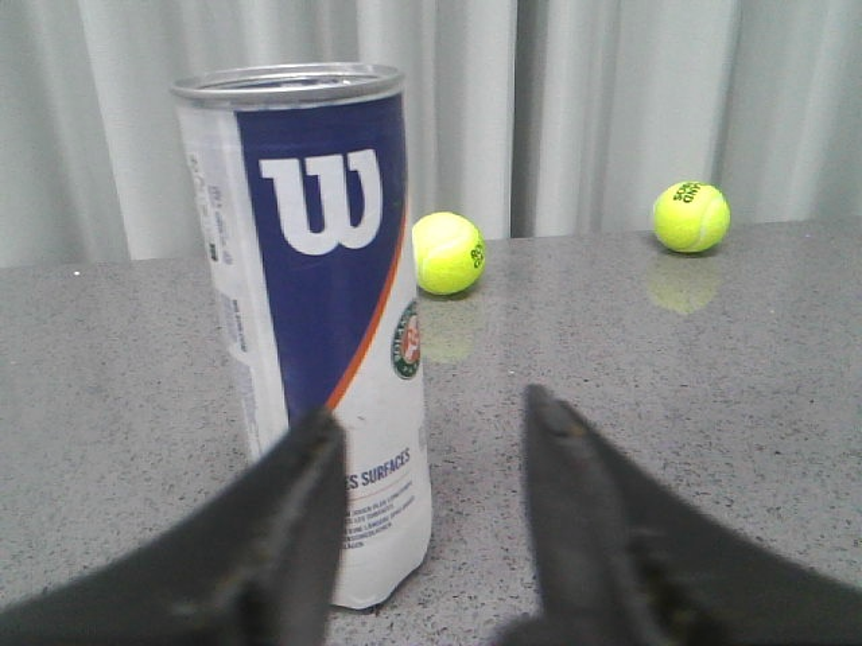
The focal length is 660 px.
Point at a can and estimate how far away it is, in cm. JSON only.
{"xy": [298, 155], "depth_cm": 18.9}
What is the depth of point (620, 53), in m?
0.649
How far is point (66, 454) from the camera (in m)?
0.375
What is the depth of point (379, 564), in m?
0.265
